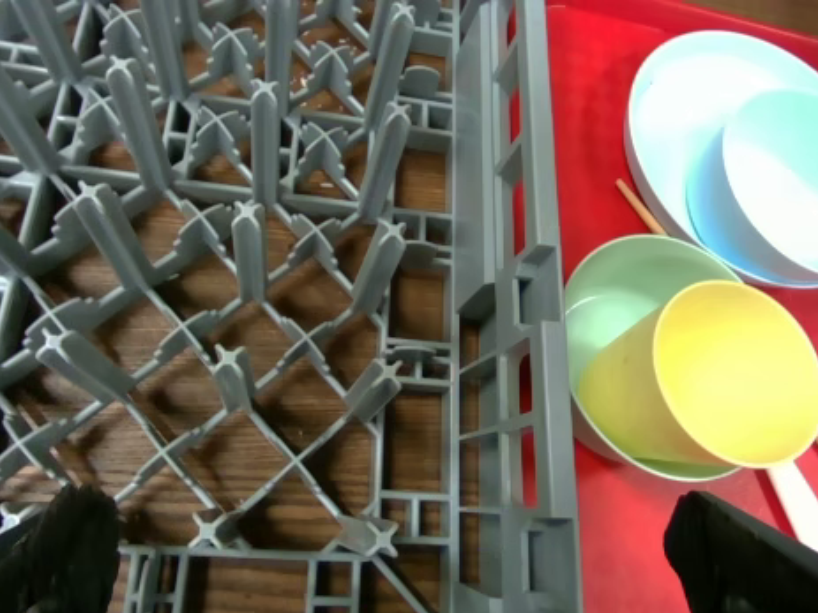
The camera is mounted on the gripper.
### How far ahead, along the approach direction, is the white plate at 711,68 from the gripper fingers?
about 35.5 cm

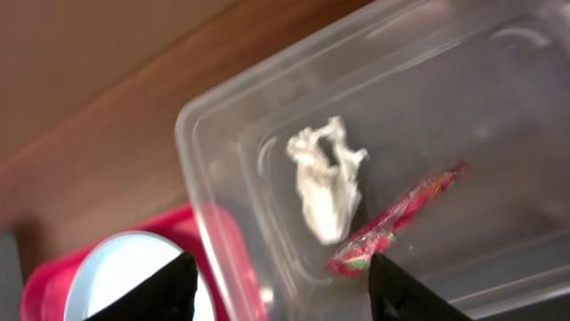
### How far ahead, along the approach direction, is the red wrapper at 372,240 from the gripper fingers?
about 11.5 cm

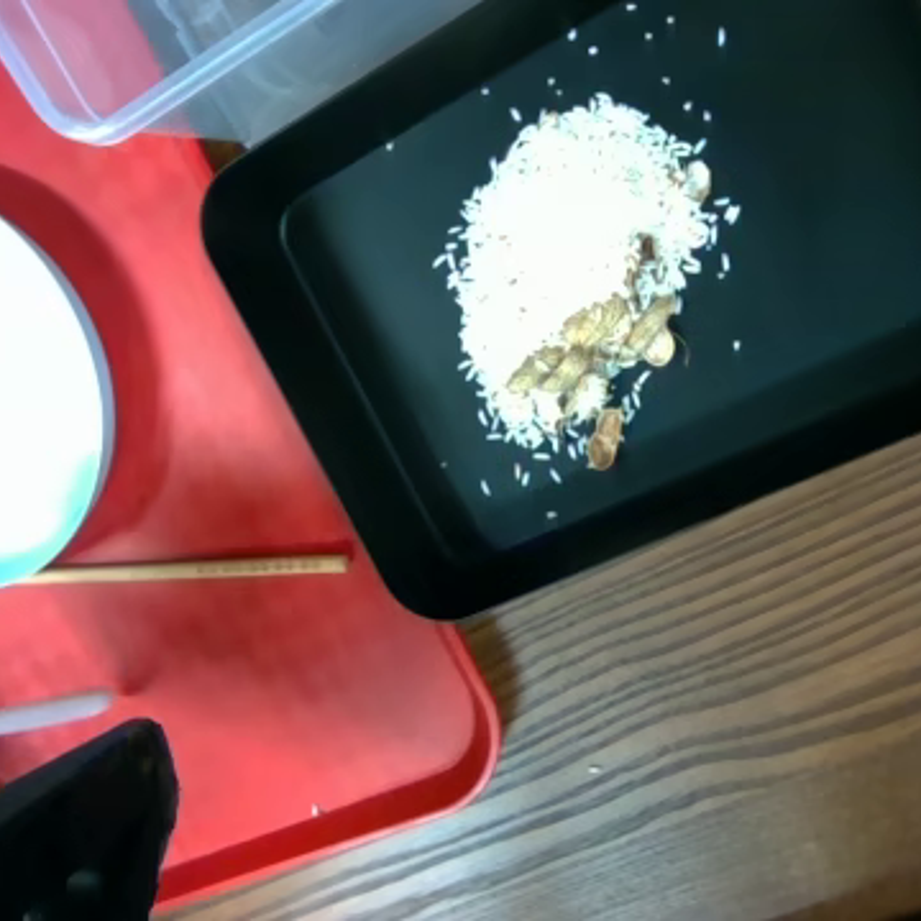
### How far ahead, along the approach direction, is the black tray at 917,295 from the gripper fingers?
about 22.1 cm

